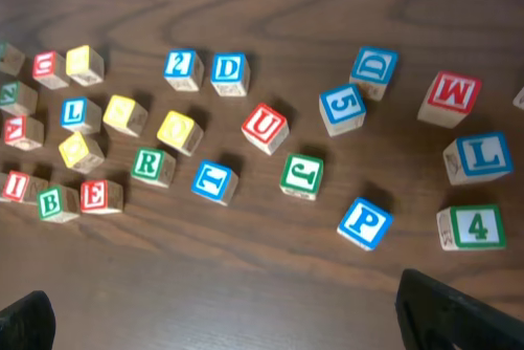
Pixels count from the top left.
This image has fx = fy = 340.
Question: If the yellow-faced cube at (180, 132) slid into the red-faced cube at (266, 125), which way would the red-faced cube at (266, 125) get knocked from the camera's view, right or left?
A. right B. left
Answer: A.

Question: Which of the red-faced cube at (266, 125) or the yellow-faced cube at (180, 132) would a right-to-left scan of the image pass over second?
A. the yellow-faced cube B. the red-faced cube
Answer: A.

